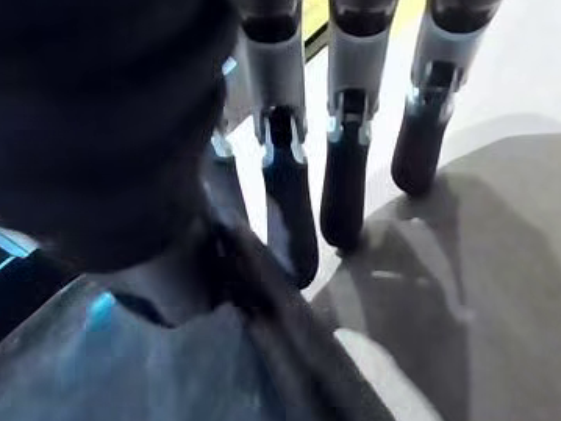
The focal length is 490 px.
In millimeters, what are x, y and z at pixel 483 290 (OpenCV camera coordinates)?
(44, 17, 107)

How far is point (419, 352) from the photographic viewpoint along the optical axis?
4.18 inches

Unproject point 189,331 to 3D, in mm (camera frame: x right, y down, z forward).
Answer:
(-21, 27, 112)

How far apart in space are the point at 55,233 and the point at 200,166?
23 mm

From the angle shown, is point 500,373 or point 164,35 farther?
point 500,373

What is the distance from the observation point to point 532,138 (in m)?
0.13

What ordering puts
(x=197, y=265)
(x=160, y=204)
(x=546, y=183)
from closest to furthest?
(x=160, y=204) < (x=197, y=265) < (x=546, y=183)

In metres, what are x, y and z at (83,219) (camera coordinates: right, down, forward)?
(-0.027, 0.001, 0.069)

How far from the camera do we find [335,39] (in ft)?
0.34

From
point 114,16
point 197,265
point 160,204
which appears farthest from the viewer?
point 197,265

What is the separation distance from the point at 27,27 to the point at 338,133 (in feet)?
0.26

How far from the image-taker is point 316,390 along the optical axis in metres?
0.08

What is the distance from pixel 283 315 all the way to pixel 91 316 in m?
0.08

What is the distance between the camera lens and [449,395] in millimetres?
95

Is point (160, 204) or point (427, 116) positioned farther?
point (427, 116)

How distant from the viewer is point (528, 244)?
0.11 m

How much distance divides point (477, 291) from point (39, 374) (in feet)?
0.40

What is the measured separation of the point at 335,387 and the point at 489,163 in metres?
0.08

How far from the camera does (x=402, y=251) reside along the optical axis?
0.417ft

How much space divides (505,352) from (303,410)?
0.134 ft

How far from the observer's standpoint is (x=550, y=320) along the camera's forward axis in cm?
9.3

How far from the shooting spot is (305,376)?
0.275 ft

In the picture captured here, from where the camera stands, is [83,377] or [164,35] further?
[83,377]
